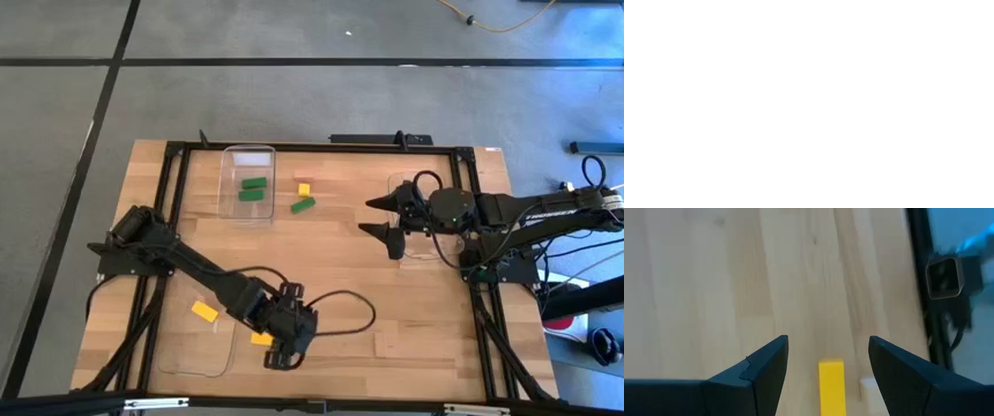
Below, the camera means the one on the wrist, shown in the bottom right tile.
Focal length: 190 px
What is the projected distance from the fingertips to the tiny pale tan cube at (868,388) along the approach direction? 0.105 m more.
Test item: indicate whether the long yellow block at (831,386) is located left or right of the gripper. Right, that's it.
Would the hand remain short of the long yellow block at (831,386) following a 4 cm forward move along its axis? yes
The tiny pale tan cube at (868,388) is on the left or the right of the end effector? Confirmed: right.
